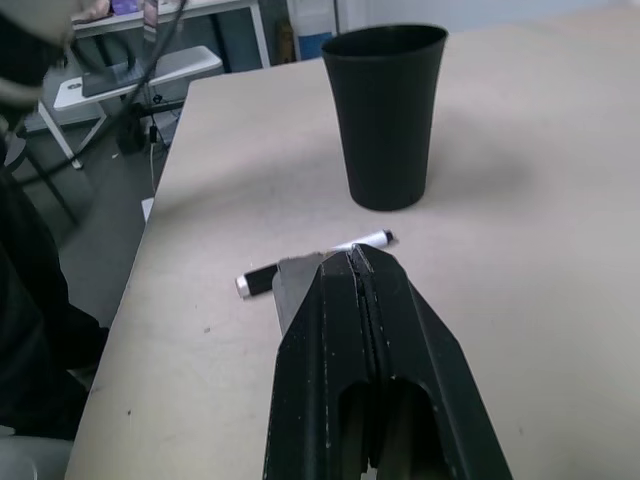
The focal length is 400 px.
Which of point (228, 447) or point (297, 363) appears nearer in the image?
point (297, 363)

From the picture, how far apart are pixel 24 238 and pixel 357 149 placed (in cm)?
80.3

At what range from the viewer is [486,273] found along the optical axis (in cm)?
23.9

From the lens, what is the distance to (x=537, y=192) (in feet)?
0.969

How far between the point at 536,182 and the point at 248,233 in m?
0.228

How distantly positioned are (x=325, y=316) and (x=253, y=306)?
7.41 inches

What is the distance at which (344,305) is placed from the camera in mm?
69

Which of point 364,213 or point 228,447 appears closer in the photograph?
point 228,447

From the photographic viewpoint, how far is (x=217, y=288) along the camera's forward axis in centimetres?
26.6

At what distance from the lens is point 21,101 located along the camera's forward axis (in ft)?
0.814

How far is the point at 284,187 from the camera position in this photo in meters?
0.353

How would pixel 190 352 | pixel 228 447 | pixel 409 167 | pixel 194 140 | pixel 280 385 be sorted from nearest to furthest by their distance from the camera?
pixel 280 385, pixel 228 447, pixel 190 352, pixel 409 167, pixel 194 140

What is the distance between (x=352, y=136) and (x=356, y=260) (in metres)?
0.204

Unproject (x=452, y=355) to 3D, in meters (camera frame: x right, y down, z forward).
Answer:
(0.022, 0.019, 0.064)

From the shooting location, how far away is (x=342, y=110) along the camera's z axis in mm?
268

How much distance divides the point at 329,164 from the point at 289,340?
32.0cm

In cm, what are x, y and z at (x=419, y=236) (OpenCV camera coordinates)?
(7.3, -0.2, 27.8)

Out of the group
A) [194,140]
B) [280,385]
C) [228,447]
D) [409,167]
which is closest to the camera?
[280,385]

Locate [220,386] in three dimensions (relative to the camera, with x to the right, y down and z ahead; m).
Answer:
(-0.050, 0.078, 0.207)

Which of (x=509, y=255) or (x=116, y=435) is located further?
(x=509, y=255)

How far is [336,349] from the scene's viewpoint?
62 mm

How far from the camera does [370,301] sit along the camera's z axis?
0.231ft

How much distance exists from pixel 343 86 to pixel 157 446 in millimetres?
226
